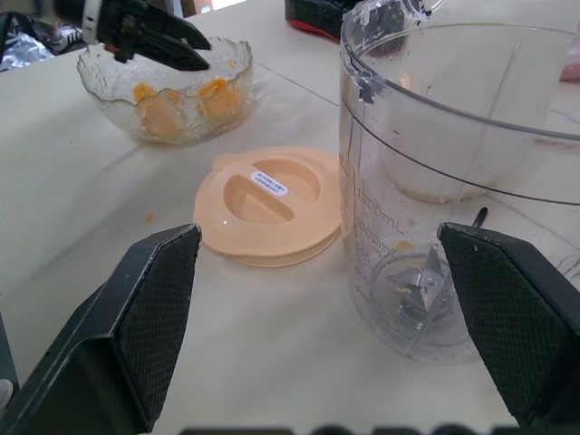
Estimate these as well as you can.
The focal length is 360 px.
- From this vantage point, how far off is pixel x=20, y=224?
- Looking through the camera, pixel x=20, y=224 is about 33.3 cm away.
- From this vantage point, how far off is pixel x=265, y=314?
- Looking through the camera, pixel x=265, y=314 is about 25.0 cm away.
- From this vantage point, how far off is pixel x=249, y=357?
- Looking through the camera, pixel x=249, y=357 is about 23.0 cm away.
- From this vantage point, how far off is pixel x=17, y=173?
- Looking through the camera, pixel x=17, y=173 is about 38.5 cm away.
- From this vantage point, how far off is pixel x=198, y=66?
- Looking through the camera, pixel x=198, y=66 is about 37.9 cm away.
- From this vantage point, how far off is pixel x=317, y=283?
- Looking through the camera, pixel x=317, y=283 is about 26.6 cm away.
